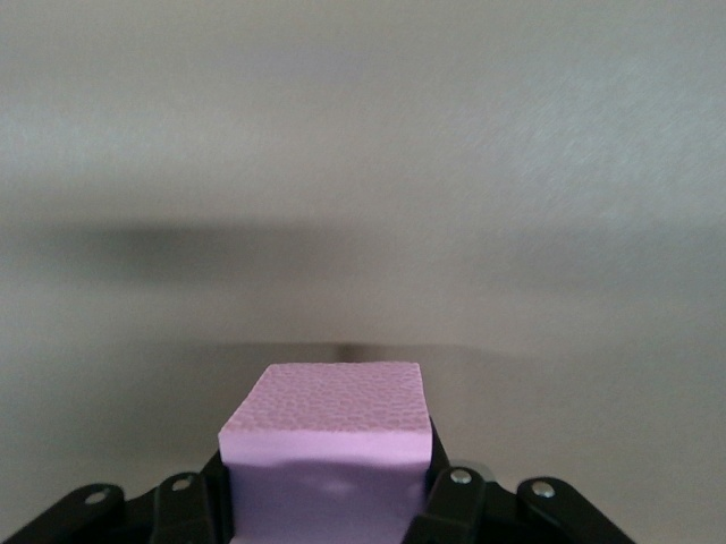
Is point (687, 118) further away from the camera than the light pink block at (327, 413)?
yes
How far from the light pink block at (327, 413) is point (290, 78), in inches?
Approximately 5.8 inches.
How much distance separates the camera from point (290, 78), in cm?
It's about 19.7 centimeters away.
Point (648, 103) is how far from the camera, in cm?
It's 18.8 centimeters away.
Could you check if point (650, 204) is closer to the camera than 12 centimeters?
no
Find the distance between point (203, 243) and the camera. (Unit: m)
I'd say 0.212 meters.
